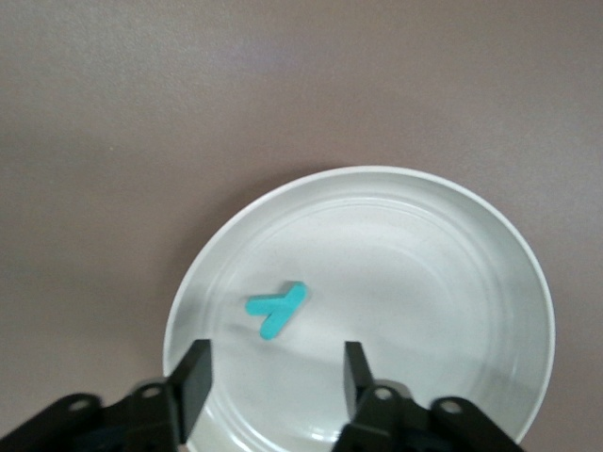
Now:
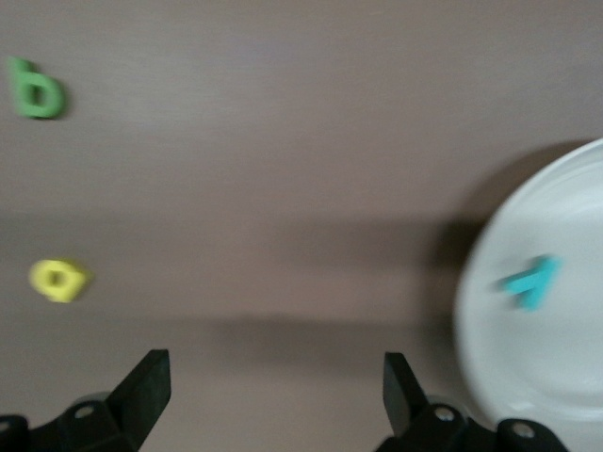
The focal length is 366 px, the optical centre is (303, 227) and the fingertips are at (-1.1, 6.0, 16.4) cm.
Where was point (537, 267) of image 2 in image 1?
[288, 292]
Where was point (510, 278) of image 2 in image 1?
[256, 297]
